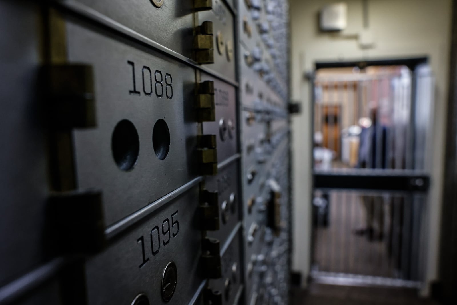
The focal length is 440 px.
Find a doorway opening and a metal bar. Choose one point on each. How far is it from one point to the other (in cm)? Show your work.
Doorway opening: at (370, 171), depth ≈ 435.8 cm
Metal bar: at (371, 180), depth ≈ 434.8 cm
Difference in the image plane ≈ 9.0 cm
Depth difference = 435.8 - 434.8 = 1.0 cm
Distance = sqrt(difference in the image plane^2 + depth difference^2) = sqrt(9.0^2 + 1.0^2) = 9.1 cm
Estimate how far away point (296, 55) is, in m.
4.356
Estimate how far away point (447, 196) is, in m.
4.050
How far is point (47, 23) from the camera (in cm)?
105.0
